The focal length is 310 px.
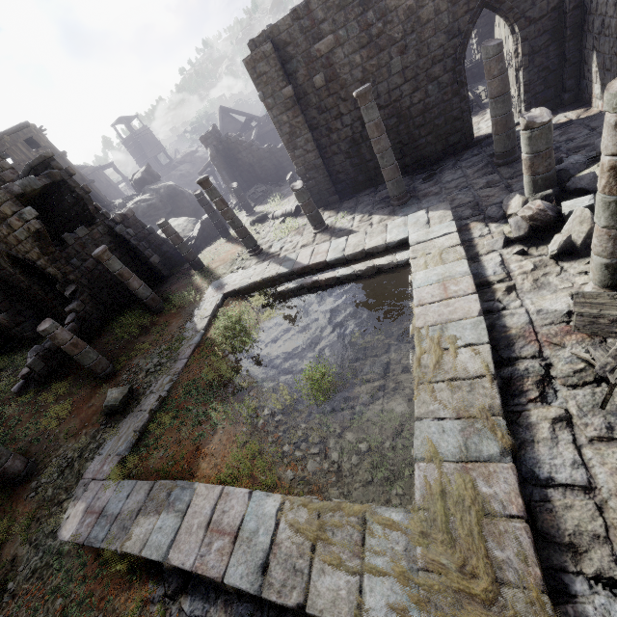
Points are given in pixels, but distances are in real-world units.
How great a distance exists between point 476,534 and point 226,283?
1150 centimetres

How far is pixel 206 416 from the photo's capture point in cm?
801

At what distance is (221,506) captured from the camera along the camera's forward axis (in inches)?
211

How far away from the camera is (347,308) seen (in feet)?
29.1

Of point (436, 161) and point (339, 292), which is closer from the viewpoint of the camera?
point (339, 292)

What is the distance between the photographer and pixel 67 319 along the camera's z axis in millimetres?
12789

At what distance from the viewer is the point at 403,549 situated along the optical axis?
3.79 m

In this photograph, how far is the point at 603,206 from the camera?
420 centimetres

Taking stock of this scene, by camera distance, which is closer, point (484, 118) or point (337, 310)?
point (337, 310)

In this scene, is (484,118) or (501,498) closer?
(501,498)

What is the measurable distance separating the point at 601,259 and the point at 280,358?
6929 mm

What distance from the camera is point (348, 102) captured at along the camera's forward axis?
40.2 feet

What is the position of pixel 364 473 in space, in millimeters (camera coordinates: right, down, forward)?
(943, 2763, 5156)

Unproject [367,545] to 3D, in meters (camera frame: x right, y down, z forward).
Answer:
(0.77, 3.06, 3.99)

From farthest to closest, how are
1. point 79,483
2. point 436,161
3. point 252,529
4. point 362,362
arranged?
point 436,161, point 79,483, point 362,362, point 252,529

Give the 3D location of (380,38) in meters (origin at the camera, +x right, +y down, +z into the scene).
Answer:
(2.52, -9.47, 10.80)

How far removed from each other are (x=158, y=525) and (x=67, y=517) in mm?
3424

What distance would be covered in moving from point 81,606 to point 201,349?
6.33 metres

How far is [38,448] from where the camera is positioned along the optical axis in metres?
9.34

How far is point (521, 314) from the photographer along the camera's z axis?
5680 mm

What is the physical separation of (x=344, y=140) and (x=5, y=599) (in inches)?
655

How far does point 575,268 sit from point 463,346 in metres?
2.77

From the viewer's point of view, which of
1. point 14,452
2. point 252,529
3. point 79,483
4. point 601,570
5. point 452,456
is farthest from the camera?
point 14,452
